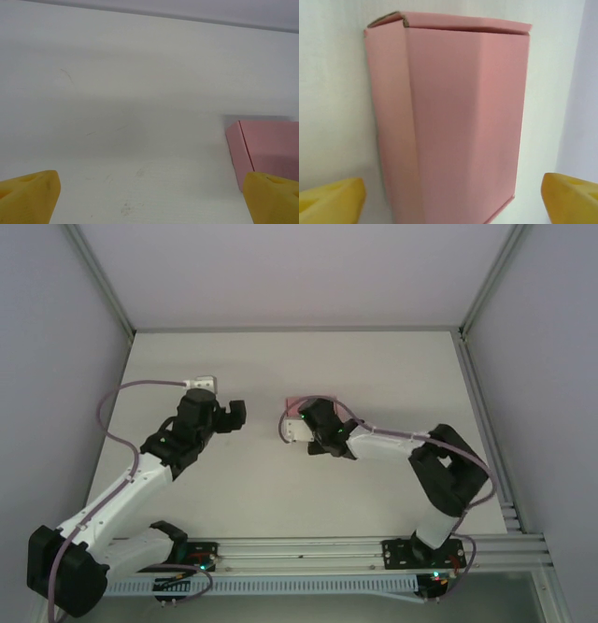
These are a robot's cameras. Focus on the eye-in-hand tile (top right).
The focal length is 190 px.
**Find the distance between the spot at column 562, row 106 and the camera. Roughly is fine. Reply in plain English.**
The range from the camera to the spot at column 562, row 106 is 38 cm.

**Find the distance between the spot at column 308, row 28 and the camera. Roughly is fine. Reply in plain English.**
The range from the camera to the spot at column 308, row 28 is 8 cm.

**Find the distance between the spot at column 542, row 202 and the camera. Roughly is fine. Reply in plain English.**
The range from the camera to the spot at column 542, row 202 is 44 cm.

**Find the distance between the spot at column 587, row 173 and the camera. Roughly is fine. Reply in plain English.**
The range from the camera to the spot at column 587, row 173 is 39 cm.

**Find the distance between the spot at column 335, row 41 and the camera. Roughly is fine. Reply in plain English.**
The range from the camera to the spot at column 335, row 41 is 9 cm.

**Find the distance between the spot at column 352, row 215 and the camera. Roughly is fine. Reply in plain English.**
The range from the camera to the spot at column 352, row 215 is 8 cm.

